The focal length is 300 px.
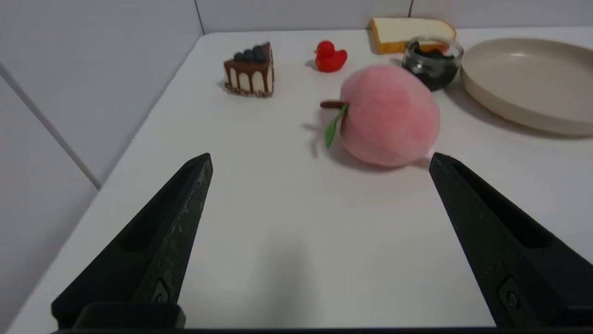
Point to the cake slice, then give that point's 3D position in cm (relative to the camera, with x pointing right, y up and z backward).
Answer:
(249, 69), at (-6.1, 13.1, -40.9)

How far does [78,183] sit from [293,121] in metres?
0.252

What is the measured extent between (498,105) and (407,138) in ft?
0.536

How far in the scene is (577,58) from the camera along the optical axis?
42.8 centimetres

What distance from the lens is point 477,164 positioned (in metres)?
0.330

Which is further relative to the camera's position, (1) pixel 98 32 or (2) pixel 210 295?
(1) pixel 98 32

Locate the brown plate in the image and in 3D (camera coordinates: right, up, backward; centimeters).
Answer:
[509, 109], at (25.5, 6.5, -35.0)

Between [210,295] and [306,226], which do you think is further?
[306,226]

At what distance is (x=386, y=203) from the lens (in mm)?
300

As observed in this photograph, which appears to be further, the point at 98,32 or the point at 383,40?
the point at 383,40

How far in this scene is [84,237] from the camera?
0.291 metres

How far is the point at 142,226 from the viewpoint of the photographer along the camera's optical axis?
8.2 cm

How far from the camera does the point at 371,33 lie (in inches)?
22.35

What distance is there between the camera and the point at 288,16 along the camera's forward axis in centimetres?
57.5

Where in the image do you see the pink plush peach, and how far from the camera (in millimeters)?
(387, 116), 284 millimeters

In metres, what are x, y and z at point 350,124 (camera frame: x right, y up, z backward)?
(0.058, 0.041, -0.307)

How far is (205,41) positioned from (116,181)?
34.8 cm

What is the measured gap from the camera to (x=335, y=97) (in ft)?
1.399

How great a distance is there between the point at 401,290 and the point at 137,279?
230 mm

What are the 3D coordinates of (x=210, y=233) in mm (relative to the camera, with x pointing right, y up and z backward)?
(-81, -66, -289)
